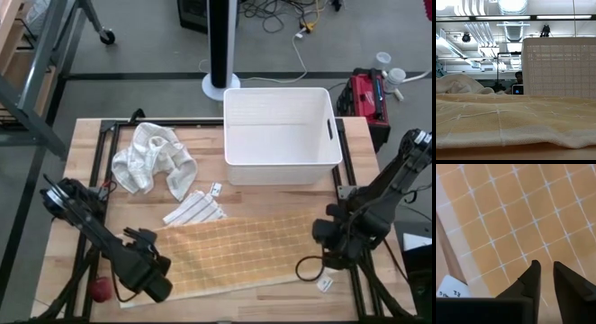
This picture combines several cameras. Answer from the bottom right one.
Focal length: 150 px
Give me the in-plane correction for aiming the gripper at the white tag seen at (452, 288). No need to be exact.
left 13 cm, down 7 cm

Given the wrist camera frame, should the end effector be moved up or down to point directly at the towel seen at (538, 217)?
up

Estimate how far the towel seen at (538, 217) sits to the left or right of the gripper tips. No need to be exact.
left 1 cm

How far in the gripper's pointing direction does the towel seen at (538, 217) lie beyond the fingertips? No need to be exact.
9 cm

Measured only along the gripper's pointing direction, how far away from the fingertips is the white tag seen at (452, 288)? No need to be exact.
6 cm

